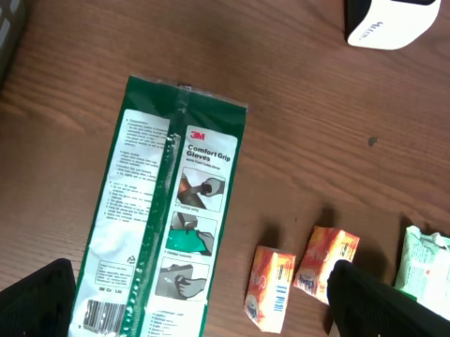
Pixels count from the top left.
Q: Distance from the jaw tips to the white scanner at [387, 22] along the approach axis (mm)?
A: The white scanner at [387, 22] is 323 mm ahead.
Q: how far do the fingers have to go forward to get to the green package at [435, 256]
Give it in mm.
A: It's 203 mm.
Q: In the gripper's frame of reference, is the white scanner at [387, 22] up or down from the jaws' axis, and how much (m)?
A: The up/down offset of the white scanner at [387, 22] from the tool axis, in gripper coordinates, is 0.070 m up.
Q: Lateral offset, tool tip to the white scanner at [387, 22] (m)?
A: Maybe 0.221 m to the right.
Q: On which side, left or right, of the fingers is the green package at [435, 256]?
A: Right, I think.
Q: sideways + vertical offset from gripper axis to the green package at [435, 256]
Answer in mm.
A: You'd move 278 mm to the right and 176 mm down.
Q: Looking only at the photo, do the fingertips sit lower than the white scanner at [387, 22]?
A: Yes.
